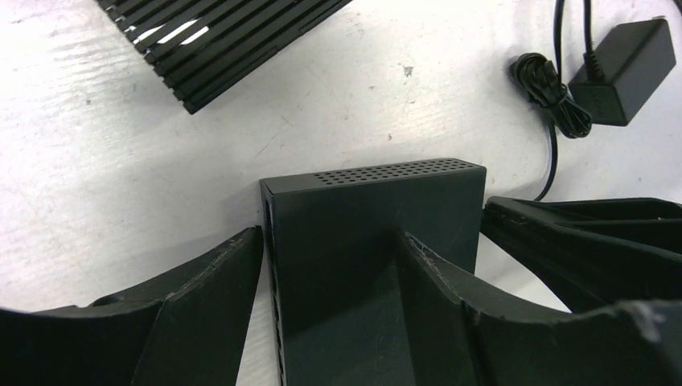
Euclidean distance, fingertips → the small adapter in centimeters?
18.5cm
